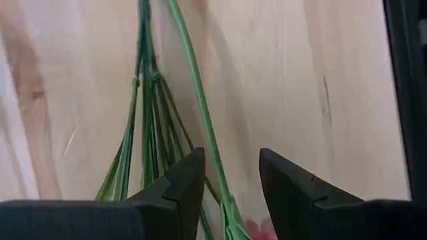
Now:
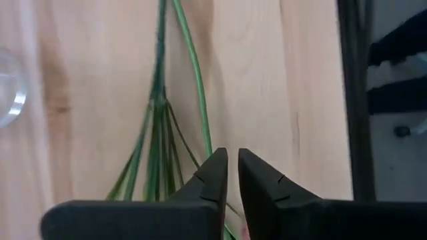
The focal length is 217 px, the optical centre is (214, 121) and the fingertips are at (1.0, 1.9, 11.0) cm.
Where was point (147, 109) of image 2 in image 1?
[134, 85]
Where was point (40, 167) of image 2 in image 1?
[20, 162]
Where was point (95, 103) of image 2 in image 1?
[73, 83]
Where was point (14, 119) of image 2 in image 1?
out of view
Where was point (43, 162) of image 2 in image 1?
[22, 156]
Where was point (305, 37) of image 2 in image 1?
out of view
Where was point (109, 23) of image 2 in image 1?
out of view
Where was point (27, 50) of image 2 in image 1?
out of view
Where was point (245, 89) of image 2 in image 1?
[255, 51]
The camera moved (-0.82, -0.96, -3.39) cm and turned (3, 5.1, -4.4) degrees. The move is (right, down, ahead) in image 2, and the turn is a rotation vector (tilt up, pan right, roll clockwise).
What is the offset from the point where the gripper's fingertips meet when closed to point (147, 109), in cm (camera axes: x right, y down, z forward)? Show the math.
In image 1: (134, 85)
Lens distortion: small
Without the rotation = (134, 85) rotated by (-3, -5.1, 4.4) degrees = (115, 89)
Disparity in x = 115 - 147 = -32 px
Pixels from centre = 115 - 214 = -99 px
Depth = (focal length * move right - pixels from centre * move ahead) / disparity = (217 * (-0.82) - (-99) * (-3.39)) / (-32) = (-177.94 - 335.61) / (-32) = -513.55 / (-32) = 16.0 cm
Right of the camera = (x - centre x) * depth / focal length = (147 - 214) * 16.0 / 217 = -4.9 cm
Down from the camera = (y - centre y) * depth / focal length = (109 - 121) * 16.0 / 217 = -0.9 cm
Offset = (right, down, depth) - fingertips = (-4.9, -0.9, 16.0) - (1.0, 1.9, 11.0) = (-5.9, -2.8, 5.0) cm
Between the fingers? no
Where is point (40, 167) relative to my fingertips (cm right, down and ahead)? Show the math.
In image 1: (20, 162)
Lens distortion: small
Without the rotation = (20, 162) rotated by (-3, -5.1, 4.4) degrees = (-24, 161)
Disparity in x = -24 - 40 = -64 px
Pixels from centre = -24 - 214 = -238 px
Depth = (focal length * move right - pixels from centre * move ahead) / disparity = (217 * (-0.82) - (-238) * (-3.39)) / (-64) = (-177.94 - 806.82) / (-64) = -984.76 / (-64) = 15.4 cm
Right of the camera ~ -12.6 cm
Down from the camera ~ 3.3 cm
Offset = (right, down, depth) - fingertips = (-12.6, 3.3, 15.4) - (1.0, 1.9, 11.0) = (-13.6, 1.4, 4.4) cm
Between the fingers? no
